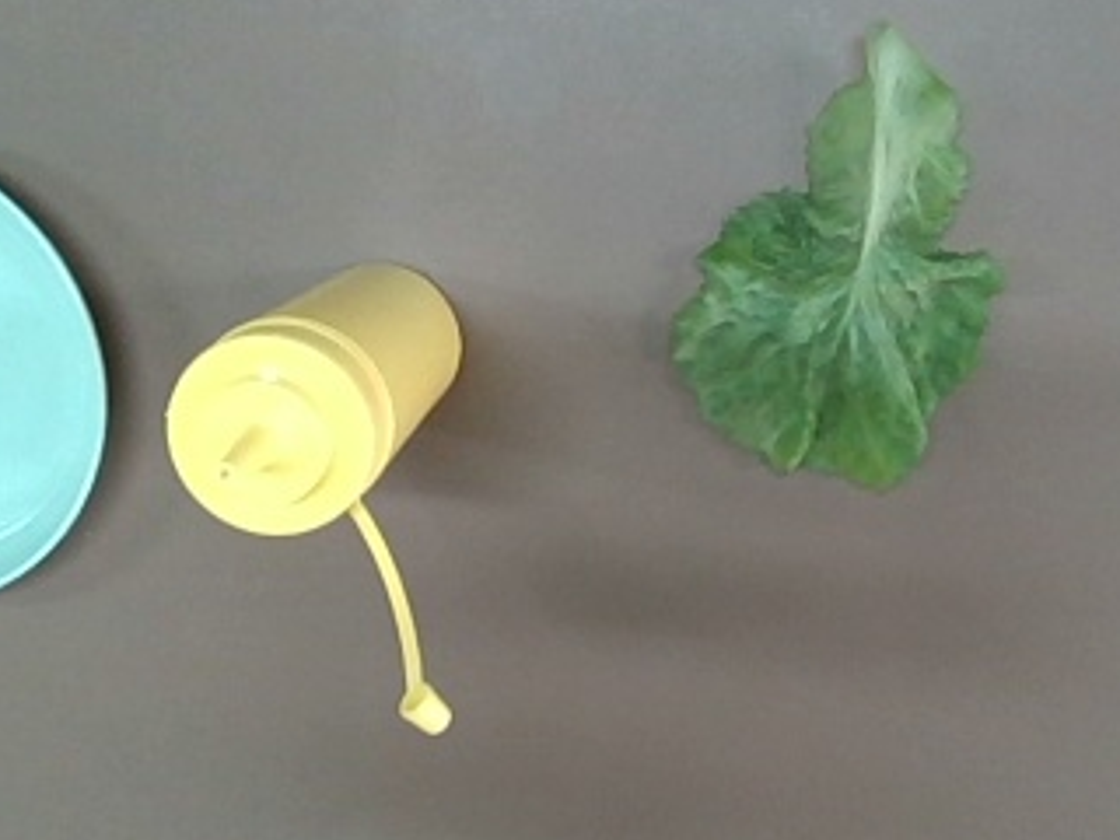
Question: Can you see whether the yellow squeeze bottle at 295,411 or the leaf at 831,330 is farther from the camera?
Answer: Of the yellow squeeze bottle at 295,411 and the leaf at 831,330, the one with the larger depth is the leaf.

Question: Estimate, in the real 3D scene, the distance from the leaf at 831,330 to the yellow squeeze bottle at 295,411. In mm, please. Roughly is fine.
Answer: Straight-line distance, the leaf at 831,330 to the yellow squeeze bottle at 295,411: 226 millimetres.

Question: Would the leaf at 831,330 make it through a 200 millimetres-wide passage? Reply YES or NO.
Answer: YES

